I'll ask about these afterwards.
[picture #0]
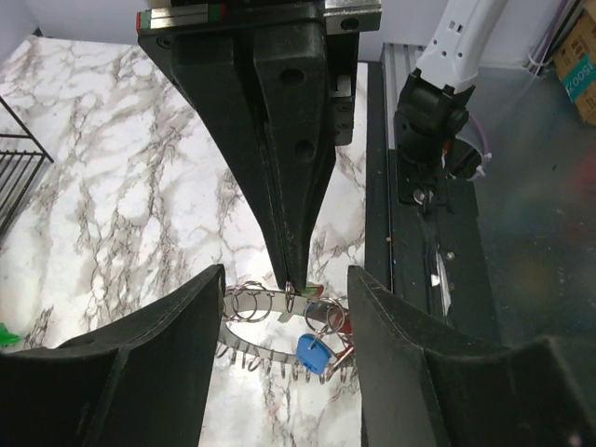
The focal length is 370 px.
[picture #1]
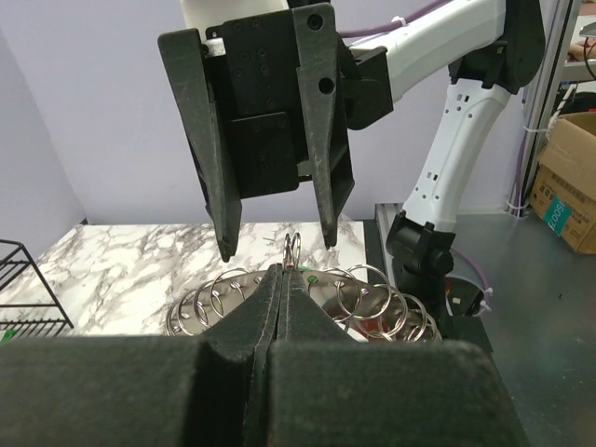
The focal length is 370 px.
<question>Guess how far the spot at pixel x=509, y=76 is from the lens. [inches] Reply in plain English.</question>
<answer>Looks like 16.3 inches.</answer>
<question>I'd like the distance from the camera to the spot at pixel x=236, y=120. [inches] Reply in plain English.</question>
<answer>8.3 inches, roughly.</answer>
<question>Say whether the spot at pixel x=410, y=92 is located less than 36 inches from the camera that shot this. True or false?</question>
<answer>True</answer>
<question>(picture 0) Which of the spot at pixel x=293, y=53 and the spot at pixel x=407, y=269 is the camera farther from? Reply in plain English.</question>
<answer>The farther one is the spot at pixel x=407, y=269.</answer>
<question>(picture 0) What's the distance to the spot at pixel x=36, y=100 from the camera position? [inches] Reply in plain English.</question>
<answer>Approximately 25.3 inches.</answer>
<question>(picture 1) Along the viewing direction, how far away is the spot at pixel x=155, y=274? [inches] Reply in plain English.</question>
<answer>About 27.9 inches from the camera.</answer>
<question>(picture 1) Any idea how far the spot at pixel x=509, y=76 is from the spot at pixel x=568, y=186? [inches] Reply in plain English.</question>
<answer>14.2 inches</answer>
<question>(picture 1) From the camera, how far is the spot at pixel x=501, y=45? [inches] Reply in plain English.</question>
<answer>15.8 inches from the camera.</answer>
